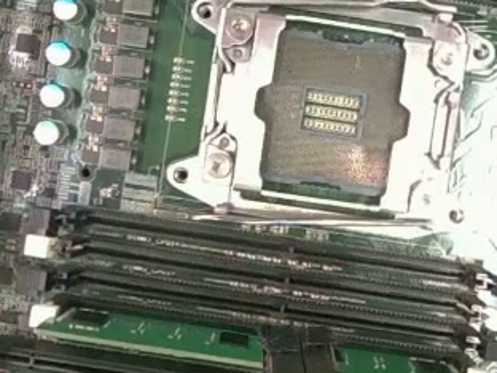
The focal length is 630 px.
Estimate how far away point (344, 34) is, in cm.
21.1
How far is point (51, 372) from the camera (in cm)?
21.4
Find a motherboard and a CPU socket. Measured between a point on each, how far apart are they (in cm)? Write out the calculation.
Motherboard: pixel (239, 82), depth ≈ 20.8 cm
CPU socket: pixel (335, 96), depth ≈ 21.1 cm
Difference across the image ≈ 3.2 cm
Depth difference = 21.1 - 20.8 = 0.3 cm
Total distance = sqrt(difference across the image^2 + depth difference^2) = sqrt(3.2^2 + 0.3^2) = 3.2 cm
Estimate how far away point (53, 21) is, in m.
0.21
